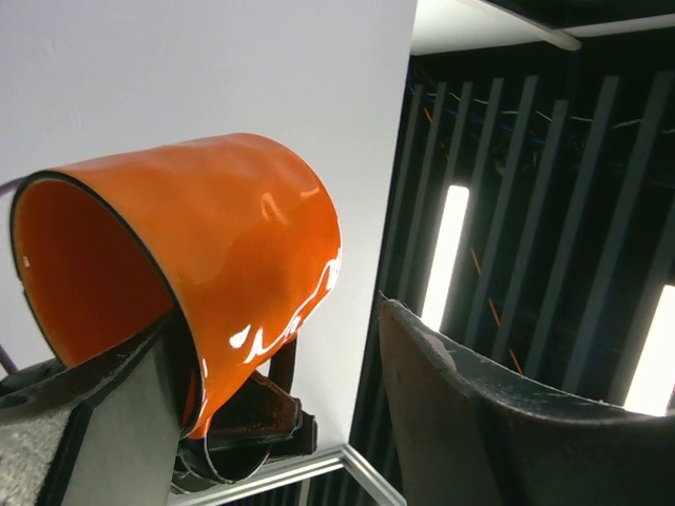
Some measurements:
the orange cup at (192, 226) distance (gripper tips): 4.8 cm
